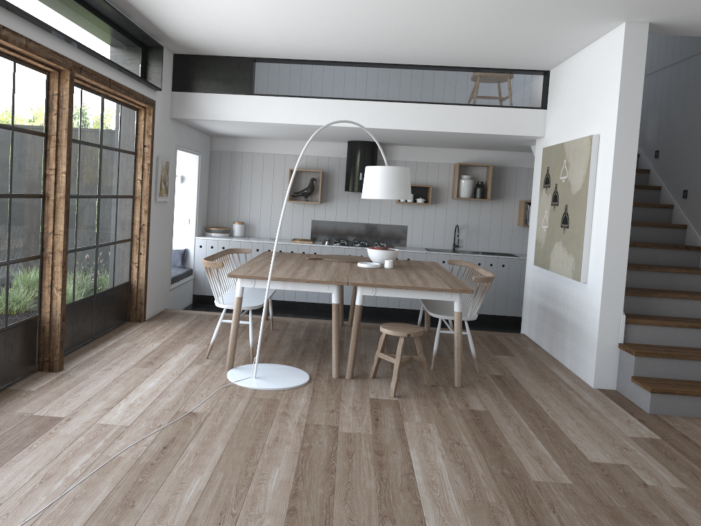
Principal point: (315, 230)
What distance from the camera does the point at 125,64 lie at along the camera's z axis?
18.4ft

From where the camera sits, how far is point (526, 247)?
8.35m

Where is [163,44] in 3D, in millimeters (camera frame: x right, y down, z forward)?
(-1567, -1911, 6227)

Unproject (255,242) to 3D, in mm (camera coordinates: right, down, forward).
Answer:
(-802, 162, 8005)

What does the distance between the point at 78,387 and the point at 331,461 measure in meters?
1.93

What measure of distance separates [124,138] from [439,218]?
448 centimetres

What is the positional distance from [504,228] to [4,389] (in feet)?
21.3

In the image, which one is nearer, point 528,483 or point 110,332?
point 528,483

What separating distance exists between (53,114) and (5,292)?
4.24 ft

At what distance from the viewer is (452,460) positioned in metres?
3.27

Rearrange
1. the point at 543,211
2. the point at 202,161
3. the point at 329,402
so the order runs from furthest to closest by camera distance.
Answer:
the point at 202,161 > the point at 543,211 > the point at 329,402

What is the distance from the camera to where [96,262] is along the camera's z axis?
5.29 m

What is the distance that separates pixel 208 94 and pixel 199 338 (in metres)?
2.68

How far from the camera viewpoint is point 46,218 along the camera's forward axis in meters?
4.33

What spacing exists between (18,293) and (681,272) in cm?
529

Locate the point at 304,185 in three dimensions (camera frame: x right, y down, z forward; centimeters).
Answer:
(-15, -63, 850)

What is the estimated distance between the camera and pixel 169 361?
4.84 m

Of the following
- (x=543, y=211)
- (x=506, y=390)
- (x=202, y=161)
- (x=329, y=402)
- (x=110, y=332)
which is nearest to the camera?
(x=329, y=402)

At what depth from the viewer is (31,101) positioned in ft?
13.4

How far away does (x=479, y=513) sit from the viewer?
273 centimetres

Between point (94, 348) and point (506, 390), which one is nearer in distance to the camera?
point (506, 390)

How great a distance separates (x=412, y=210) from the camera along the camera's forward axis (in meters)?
8.43

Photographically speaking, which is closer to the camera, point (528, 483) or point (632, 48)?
point (528, 483)
